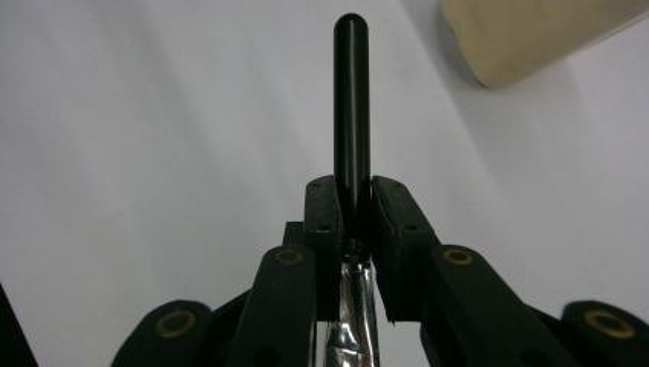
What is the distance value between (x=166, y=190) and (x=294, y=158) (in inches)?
3.16

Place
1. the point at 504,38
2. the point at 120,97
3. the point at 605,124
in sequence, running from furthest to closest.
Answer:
1. the point at 605,124
2. the point at 120,97
3. the point at 504,38

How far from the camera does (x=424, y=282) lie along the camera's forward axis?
7.2cm

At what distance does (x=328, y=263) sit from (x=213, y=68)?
0.178 metres

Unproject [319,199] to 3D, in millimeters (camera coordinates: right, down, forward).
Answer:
(-1, 4, 85)

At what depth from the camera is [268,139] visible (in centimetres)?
21.0

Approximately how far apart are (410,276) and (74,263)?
205 millimetres

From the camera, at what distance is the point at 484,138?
225mm

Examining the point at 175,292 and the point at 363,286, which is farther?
the point at 175,292

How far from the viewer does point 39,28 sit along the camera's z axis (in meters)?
0.201

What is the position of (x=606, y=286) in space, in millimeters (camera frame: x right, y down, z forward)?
(193, 71, 225)

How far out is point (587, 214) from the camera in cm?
22.8

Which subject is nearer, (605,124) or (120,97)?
(120,97)

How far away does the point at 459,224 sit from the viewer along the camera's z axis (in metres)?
0.218

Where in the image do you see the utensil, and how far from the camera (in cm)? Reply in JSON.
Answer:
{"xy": [352, 100], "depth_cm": 8.7}

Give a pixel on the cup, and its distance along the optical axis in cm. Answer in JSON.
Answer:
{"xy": [528, 34], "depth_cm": 16.6}

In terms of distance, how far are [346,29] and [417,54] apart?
155mm

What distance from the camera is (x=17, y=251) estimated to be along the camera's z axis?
0.189 m

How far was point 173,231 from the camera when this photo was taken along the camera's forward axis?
0.654 ft
